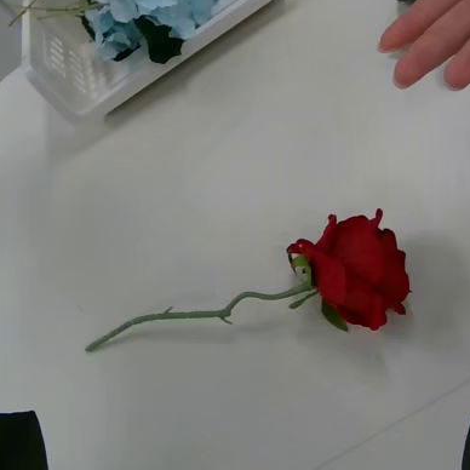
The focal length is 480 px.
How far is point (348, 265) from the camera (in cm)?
31.5
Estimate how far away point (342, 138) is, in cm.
46.1
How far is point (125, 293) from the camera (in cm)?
48.2
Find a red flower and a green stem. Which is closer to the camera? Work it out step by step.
Red flower: at (361, 270), depth ≈ 31.3 cm
Green stem: at (224, 314), depth ≈ 39.9 cm
Compare the depths: 31.3 < 39.9
Answer: red flower
